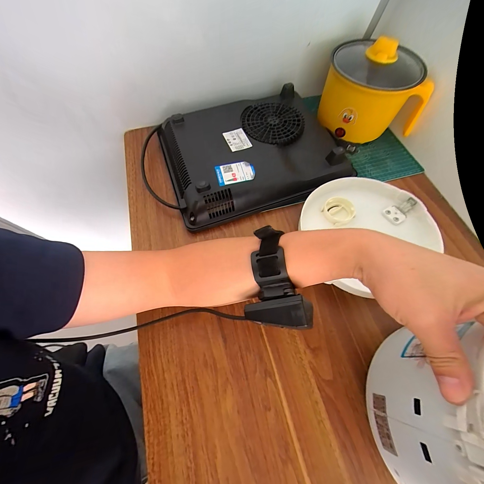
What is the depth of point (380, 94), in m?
0.39
